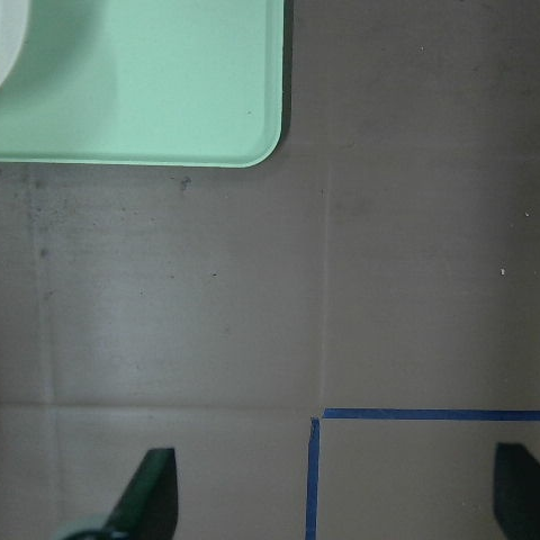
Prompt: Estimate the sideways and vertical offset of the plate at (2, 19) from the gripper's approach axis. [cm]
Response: Move the gripper 24 cm left and 23 cm up.

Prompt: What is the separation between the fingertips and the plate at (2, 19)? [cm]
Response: About 43 cm straight-line.

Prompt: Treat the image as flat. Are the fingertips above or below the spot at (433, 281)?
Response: In the image, the fingertips are below the spot at (433, 281).

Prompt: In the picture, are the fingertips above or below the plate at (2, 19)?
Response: In the picture, the fingertips are below the plate at (2, 19).

